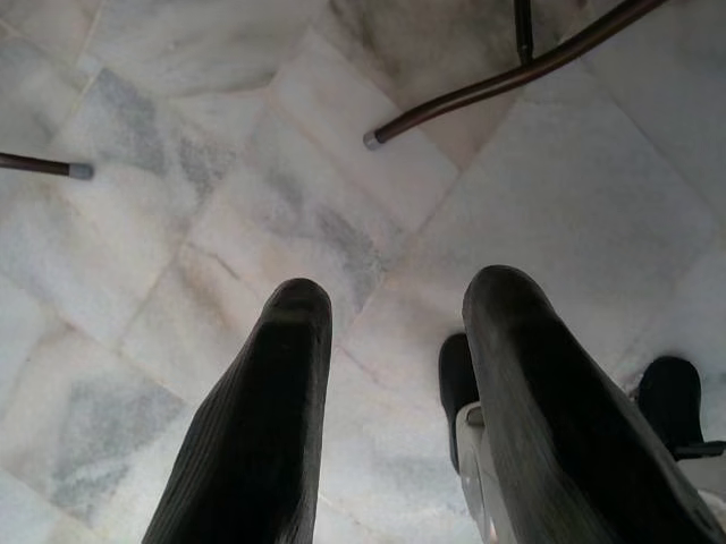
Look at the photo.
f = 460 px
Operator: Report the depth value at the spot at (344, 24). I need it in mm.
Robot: About 700 millimetres
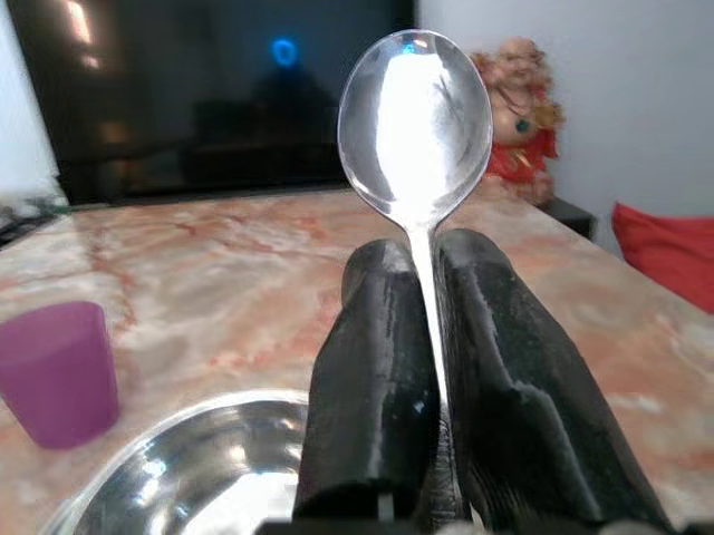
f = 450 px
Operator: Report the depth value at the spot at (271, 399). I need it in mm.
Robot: About 264 millimetres
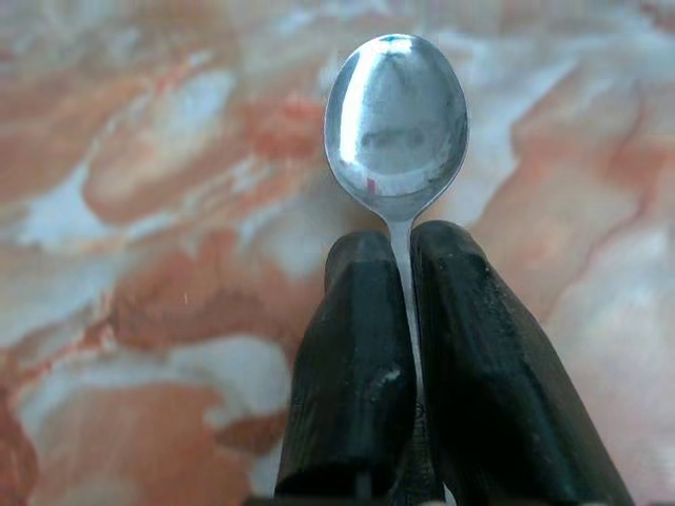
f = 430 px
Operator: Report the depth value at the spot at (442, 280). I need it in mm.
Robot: About 76 millimetres
